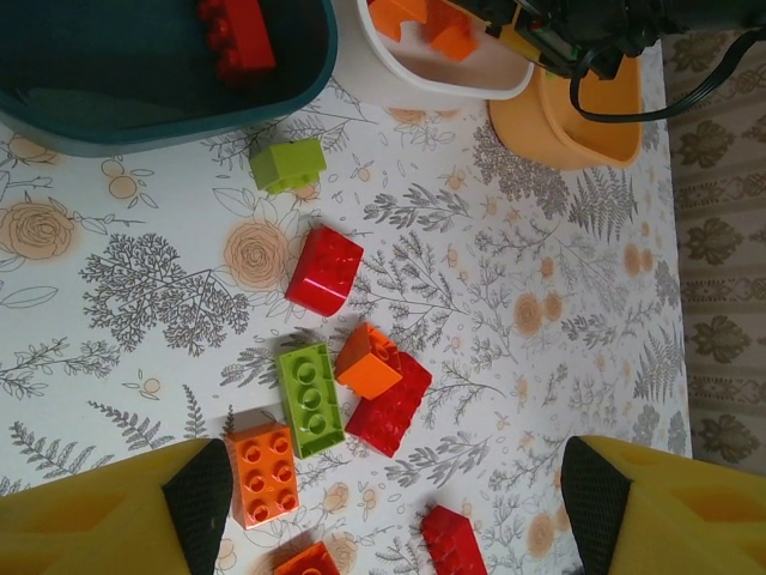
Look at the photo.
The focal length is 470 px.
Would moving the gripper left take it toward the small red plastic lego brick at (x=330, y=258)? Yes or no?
yes
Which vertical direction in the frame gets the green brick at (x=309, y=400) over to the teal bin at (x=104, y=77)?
up
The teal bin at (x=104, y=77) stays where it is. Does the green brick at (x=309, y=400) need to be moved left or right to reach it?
left
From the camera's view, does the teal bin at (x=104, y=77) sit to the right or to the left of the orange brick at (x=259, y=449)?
left
